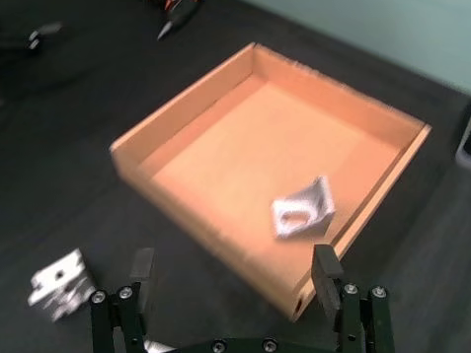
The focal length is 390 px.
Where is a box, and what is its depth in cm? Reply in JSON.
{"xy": [266, 123], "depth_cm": 40.7}
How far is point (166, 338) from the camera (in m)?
0.270
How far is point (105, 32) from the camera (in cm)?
53.5
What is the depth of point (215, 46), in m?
0.506
